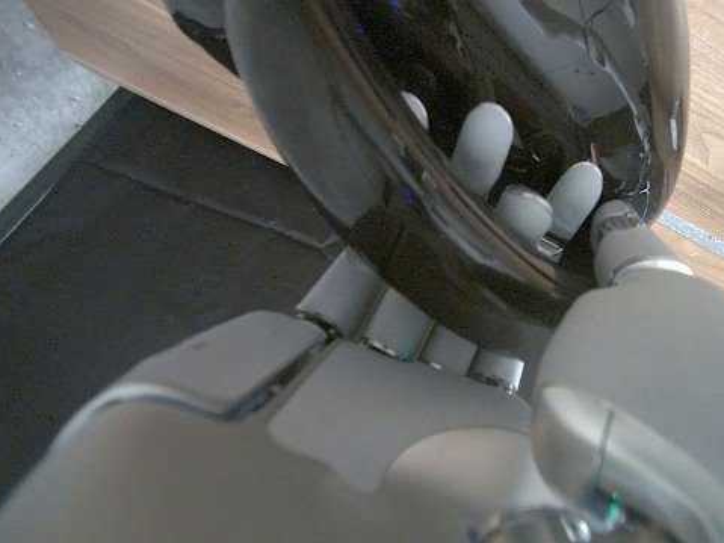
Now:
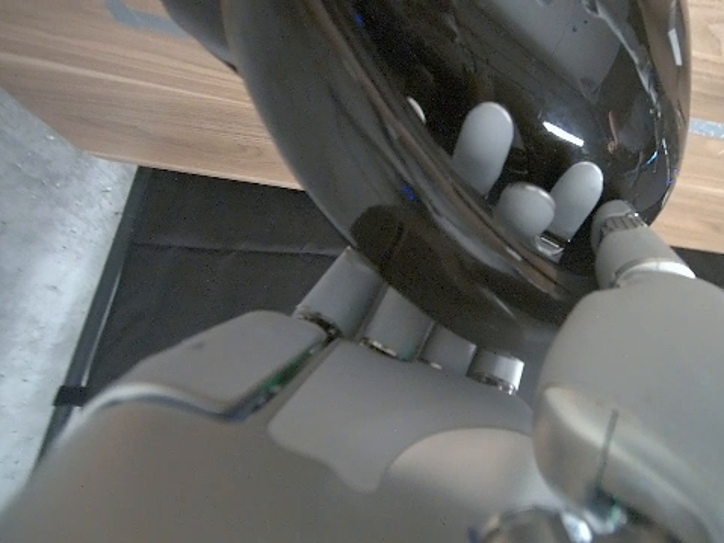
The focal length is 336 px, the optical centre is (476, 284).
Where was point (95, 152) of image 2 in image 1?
[76, 57]
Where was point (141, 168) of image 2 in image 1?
[121, 90]
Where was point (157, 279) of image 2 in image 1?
[95, 204]
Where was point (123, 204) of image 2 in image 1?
[86, 119]
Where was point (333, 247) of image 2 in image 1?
[303, 232]
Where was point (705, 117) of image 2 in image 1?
[684, 216]
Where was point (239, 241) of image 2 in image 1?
[202, 194]
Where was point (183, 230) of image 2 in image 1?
[144, 165]
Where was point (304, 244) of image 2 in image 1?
[271, 219]
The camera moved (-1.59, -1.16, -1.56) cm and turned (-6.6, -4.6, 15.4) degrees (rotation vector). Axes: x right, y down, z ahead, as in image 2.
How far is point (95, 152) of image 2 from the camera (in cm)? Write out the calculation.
Same point in image 1: (76, 57)
Lens distortion: small, but non-square pixels can throw off triangulation
Depth by eye ~ 51.5 cm
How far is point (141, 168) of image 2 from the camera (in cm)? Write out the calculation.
Same point in image 1: (121, 90)
Lens distortion: small, but non-square pixels can throw off triangulation
Depth by eye ~ 56.8 cm
